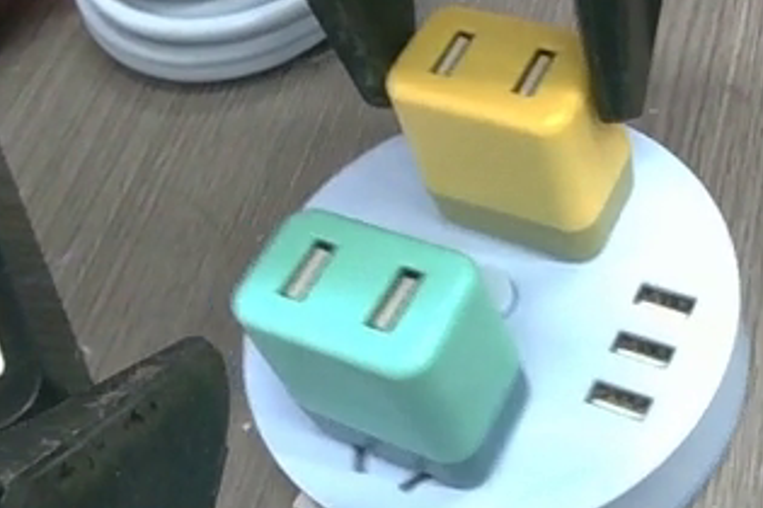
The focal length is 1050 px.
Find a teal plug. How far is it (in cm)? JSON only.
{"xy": [366, 313], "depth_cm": 17.1}
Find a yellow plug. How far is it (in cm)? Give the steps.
Pixel: (488, 83)
Edge pixels: (388, 83), (629, 166)
Apparent span = √((629 - 388)² + (166 - 83)²) = 255 px
Physical span ≈ 5.1 cm
Depth = focal length × physical span / apparent span = 1050 × 5.1 / 255 = 21.0 cm
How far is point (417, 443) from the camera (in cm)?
18.4
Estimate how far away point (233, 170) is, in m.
0.300
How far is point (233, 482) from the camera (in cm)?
24.3
